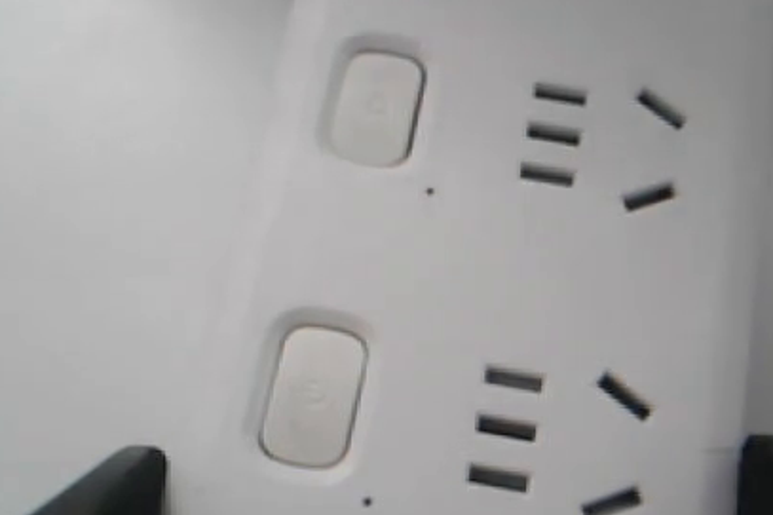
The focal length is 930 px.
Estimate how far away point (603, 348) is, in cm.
11.8
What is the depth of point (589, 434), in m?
0.114
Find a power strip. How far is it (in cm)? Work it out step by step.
Pixel: (454, 472)
Edge pixels: (237, 262), (748, 311)
Size in the image = sqrt((748 - 237)^2 + (311 - 262)^2) = 513 px
Real size: about 6.6 cm
Distance from the camera = focal length * real size / size in the image = 930 * 6.6 / 513 = 12.0 cm
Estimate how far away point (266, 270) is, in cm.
11.9
